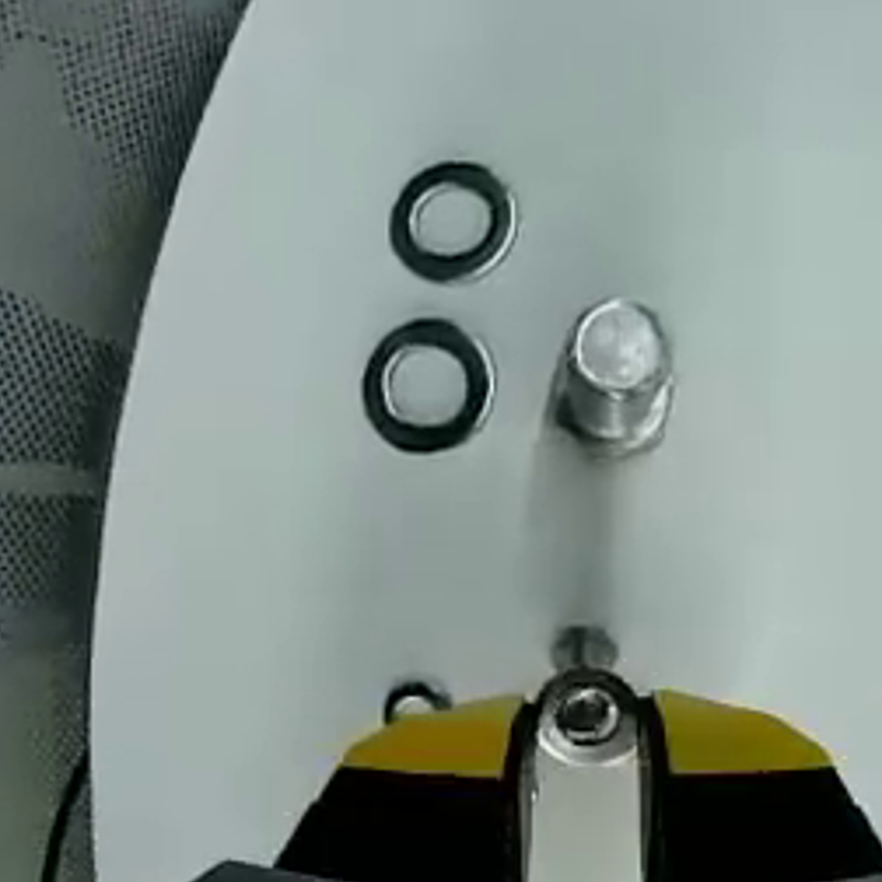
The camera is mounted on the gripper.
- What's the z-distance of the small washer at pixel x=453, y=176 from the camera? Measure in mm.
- 204 mm.
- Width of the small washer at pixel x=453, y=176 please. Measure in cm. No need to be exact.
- 4 cm.
